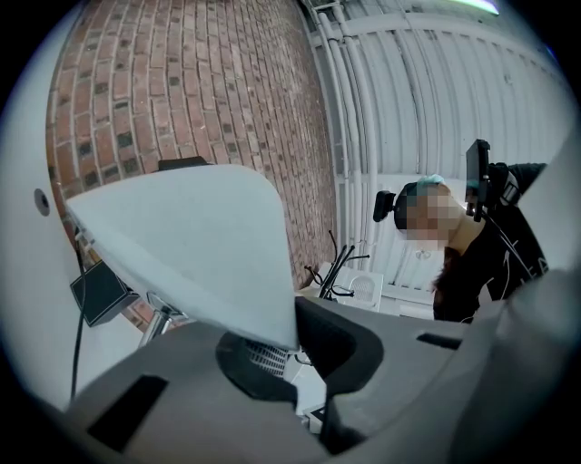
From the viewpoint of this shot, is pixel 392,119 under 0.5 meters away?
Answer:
No.
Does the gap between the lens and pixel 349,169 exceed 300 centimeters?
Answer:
No.
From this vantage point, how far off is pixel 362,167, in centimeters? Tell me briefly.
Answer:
The depth of pixel 362,167 is 149 centimeters.
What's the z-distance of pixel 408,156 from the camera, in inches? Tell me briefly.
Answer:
Relative to the camera, pixel 408,156 sits at a depth of 47 inches.
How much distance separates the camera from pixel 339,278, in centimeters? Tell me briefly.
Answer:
The range from the camera to pixel 339,278 is 109 centimeters.
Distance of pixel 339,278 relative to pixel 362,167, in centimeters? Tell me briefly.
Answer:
The segment joining pixel 362,167 and pixel 339,278 has a length of 133 centimeters.
